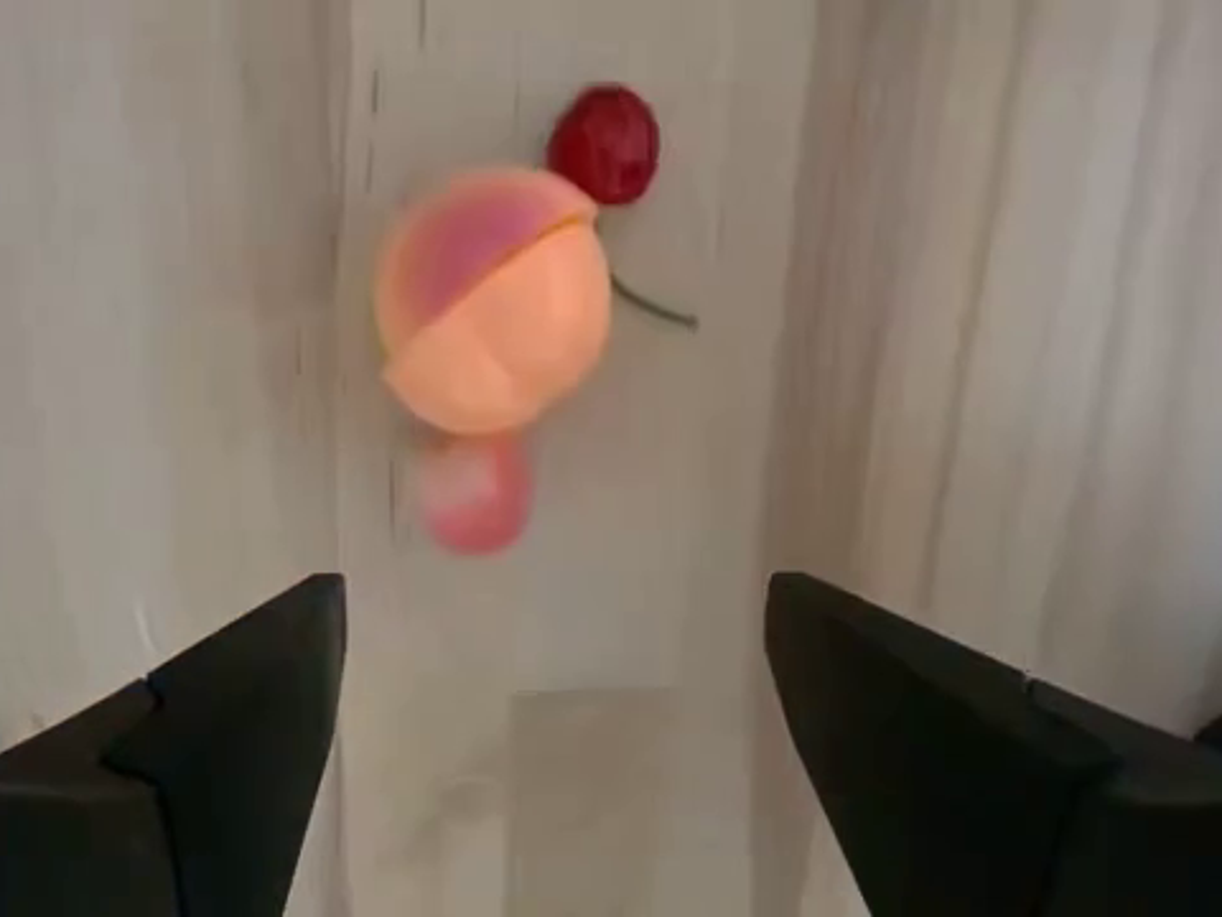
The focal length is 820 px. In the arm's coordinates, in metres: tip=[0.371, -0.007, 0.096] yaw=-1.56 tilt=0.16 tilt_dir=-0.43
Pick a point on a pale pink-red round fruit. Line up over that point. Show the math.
Pale pink-red round fruit: pixel (472, 469)
Where the gripper would land: (511, 459)
Gap right in the image ~ -0.010 m
Gap up in the image ~ -0.003 m
Image right, in the arm's axes = (cos(yaw), sin(yaw)) = (cos(-1.56), sin(-1.56)) = (0.011, -1.000)
Image up, in the arm's axes = (-sin(yaw), cos(yaw)) = (1.000, 0.011)
Move = gap right * image right + gap up * image up = -0.010 * (0.011, -1.000) + (-0.003) * (1.000, 0.011) = (-0.003, 0.010) m
New position = tip + move = (0.371, -0.007) + (-0.003, 0.010) = (0.368, 0.003) m
Length of the move = sqrt((-0.003)**2 + 0.010**2) = 0.010 m
Already lined up (within 0.02 m)? 0.010 < 0.02, so yes
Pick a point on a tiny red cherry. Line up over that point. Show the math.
Tiny red cherry: pixel (607, 131)
Where the gripper would land: (511, 459)
Gap right in the image ~ 0.020 m
Gap up in the image ~ 0.074 m
Image right, in the arm's axes = (cos(yaw), sin(yaw)) = (cos(-1.56), sin(-1.56)) = (0.011, -1.000)
Image up, in the arm's axes = (-sin(yaw), cos(yaw)) = (1.000, 0.011)
Move = gap right * image right + gap up * image up = 0.020 * (0.011, -1.000) + 0.074 * (1.000, 0.011) = (0.074, -0.019) m
New position = tip + move = (0.371, -0.007) + (0.074, -0.019) = (0.445, -0.026) m
Length of the move = sqrt(0.074**2 + (-0.019)**2) = 0.076 m
Already lined up (within 0.02 m)? 0.076 >= 0.02, so no
